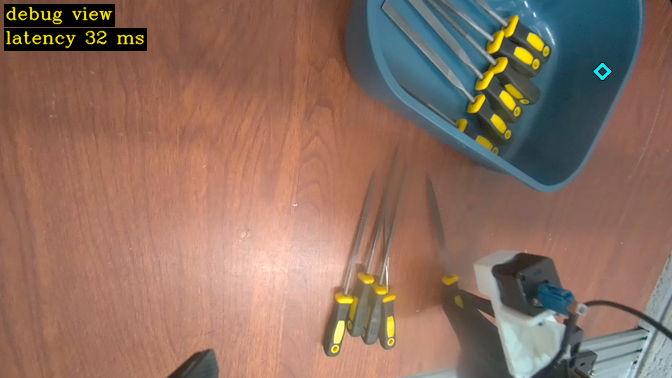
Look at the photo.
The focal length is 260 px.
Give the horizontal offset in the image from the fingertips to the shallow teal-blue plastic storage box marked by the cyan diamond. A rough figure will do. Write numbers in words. Right twenty-three centimetres
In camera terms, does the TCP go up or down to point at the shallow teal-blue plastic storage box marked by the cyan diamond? Up
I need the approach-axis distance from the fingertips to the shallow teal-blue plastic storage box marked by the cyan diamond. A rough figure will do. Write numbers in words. Twenty centimetres
